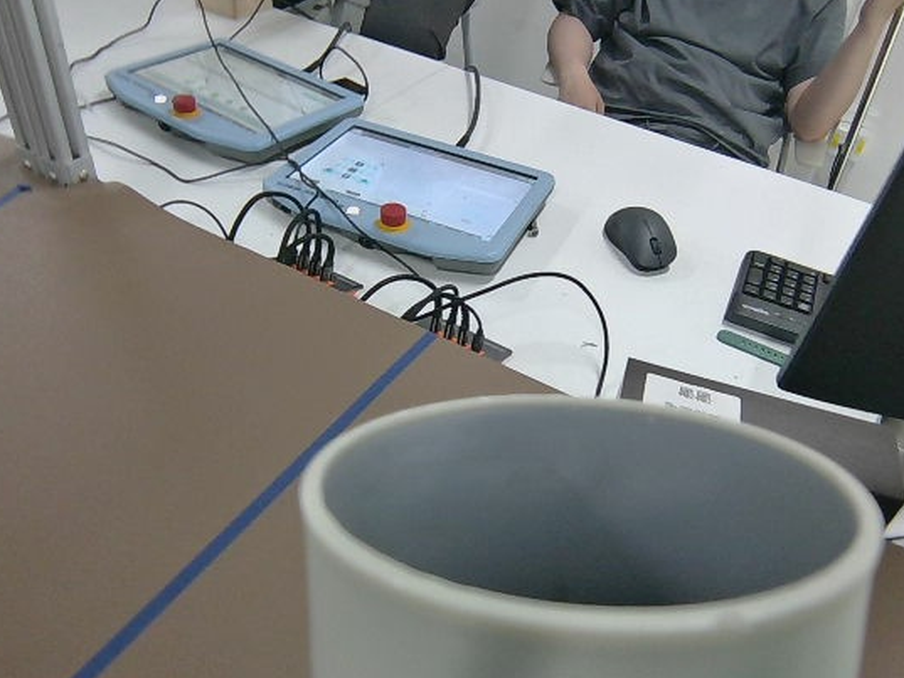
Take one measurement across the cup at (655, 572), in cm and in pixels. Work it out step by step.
Actual size ≈ 7.6 cm
Endpoints: (308, 572), (872, 572)
Size in the image = 872 - 308 = 564 px
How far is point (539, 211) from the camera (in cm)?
95.4
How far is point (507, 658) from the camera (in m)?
0.09
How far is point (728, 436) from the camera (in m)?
0.14
